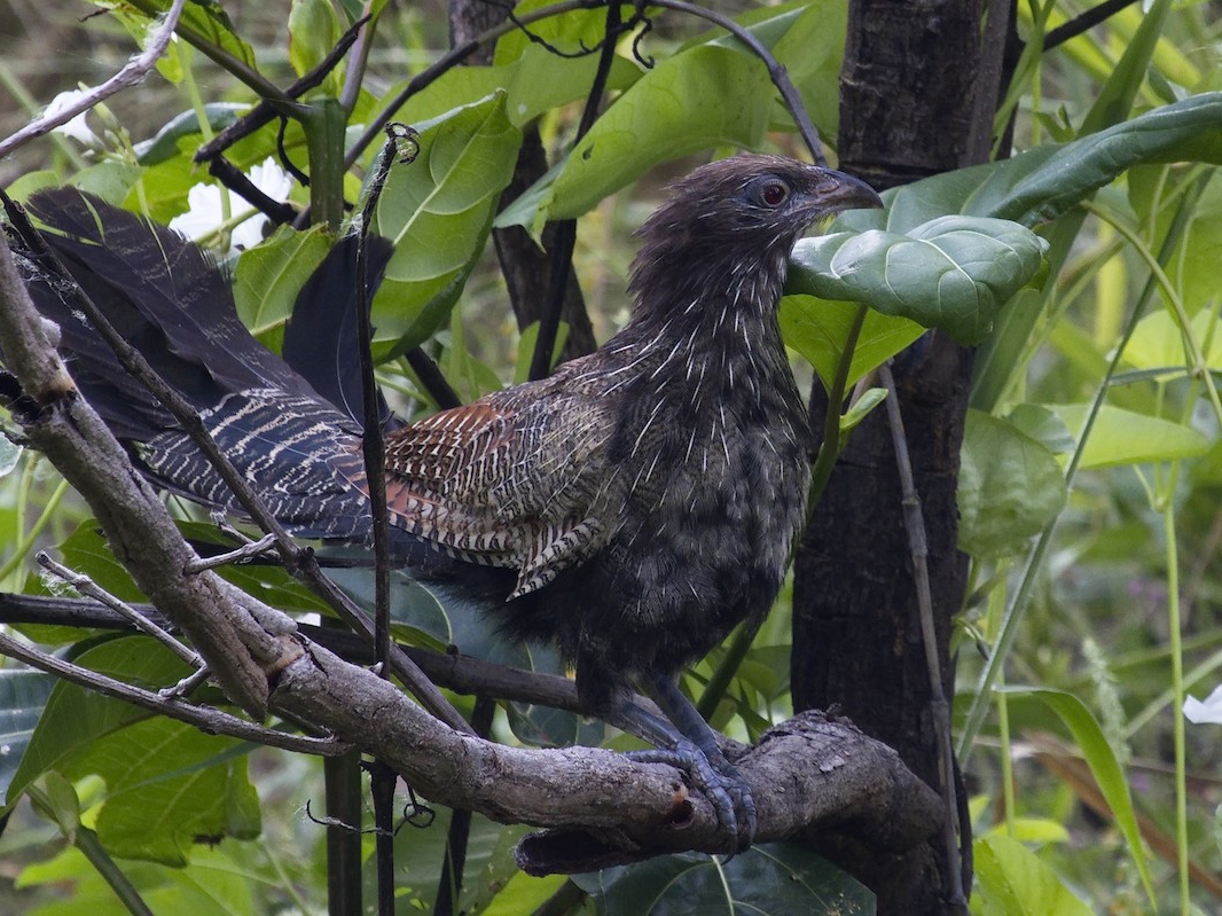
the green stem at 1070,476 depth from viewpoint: 80.7 cm
